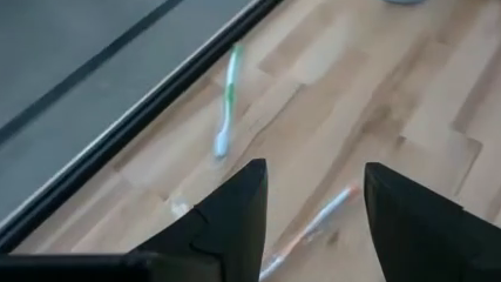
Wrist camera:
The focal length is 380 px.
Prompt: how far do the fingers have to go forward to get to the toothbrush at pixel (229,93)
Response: 384 millimetres

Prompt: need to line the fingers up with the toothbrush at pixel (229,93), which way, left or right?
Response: left

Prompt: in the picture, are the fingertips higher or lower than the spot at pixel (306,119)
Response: lower

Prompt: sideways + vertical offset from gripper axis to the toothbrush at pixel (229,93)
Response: left: 80 millimetres / down: 94 millimetres

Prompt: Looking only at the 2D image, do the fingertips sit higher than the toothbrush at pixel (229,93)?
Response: no

